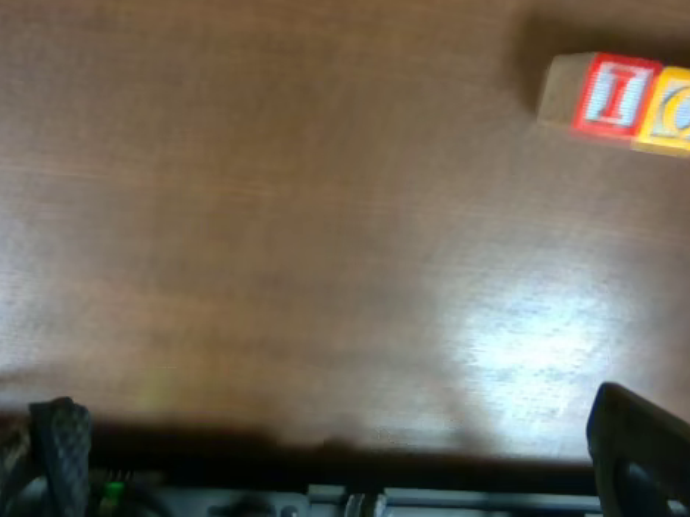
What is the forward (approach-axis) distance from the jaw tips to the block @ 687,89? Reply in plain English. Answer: Projected onto the approach axis, the distance from the fingertips to the block @ 687,89 comes to 13.1 centimeters.
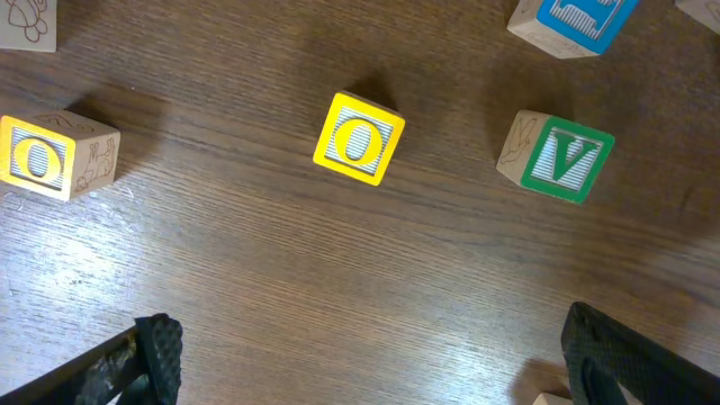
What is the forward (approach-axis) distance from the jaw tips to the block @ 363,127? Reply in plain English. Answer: Projected onto the approach axis, the distance from the fingertips to the block @ 363,127 comes to 7.5 centimeters.
